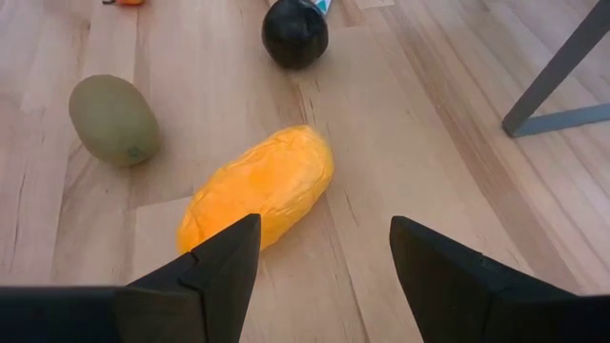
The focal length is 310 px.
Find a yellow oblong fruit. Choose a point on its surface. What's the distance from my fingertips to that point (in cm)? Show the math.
Where the fingertips would meet: at (333, 226), depth ≈ 10.9 cm
Yellow oblong fruit: at (272, 184), depth ≈ 17.2 cm
Forward = object depth - fingertip depth = 17.2 - 10.9 = 6.3 cm
Right of the fingertips ≈ -2.8 cm
Down from the fingertips ≈ -1.2 cm
Straight-line distance = √(forward² + right² + down²) = √(6.3² + (-2.8)² + (-1.2)²) = 7.0 cm
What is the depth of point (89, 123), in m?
0.197
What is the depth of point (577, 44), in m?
0.180
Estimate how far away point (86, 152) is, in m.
0.237
